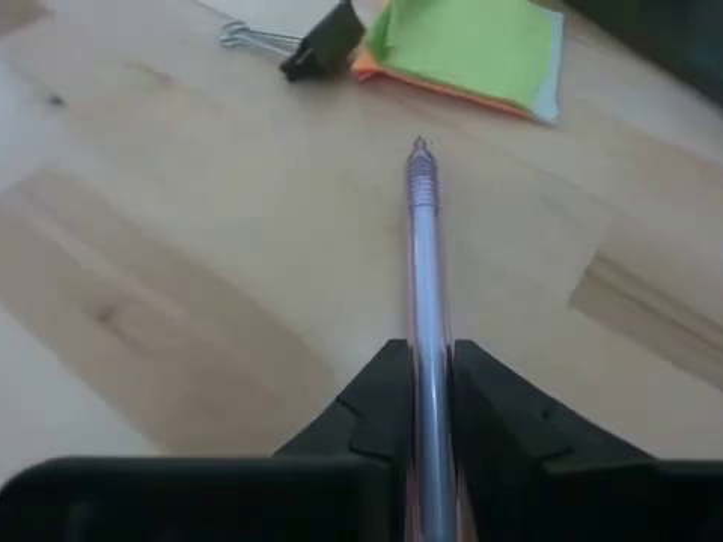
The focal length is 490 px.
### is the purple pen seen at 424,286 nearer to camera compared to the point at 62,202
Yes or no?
Yes

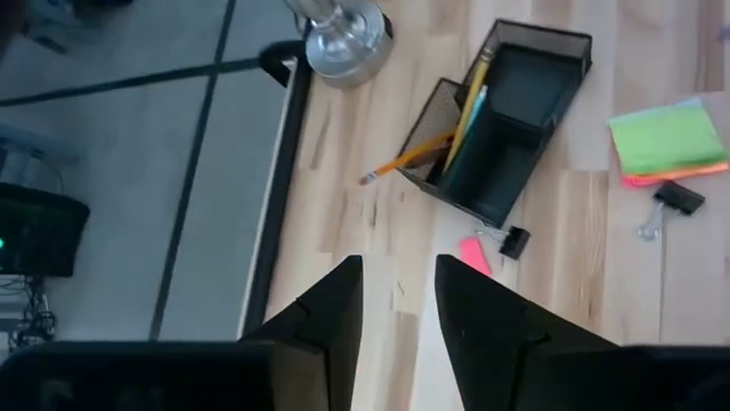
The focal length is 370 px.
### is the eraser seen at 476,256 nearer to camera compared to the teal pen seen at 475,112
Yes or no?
No

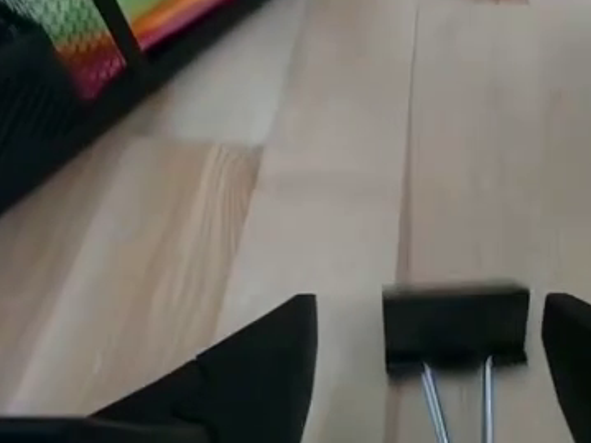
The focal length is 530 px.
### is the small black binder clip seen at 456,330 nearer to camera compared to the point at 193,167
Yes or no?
Yes

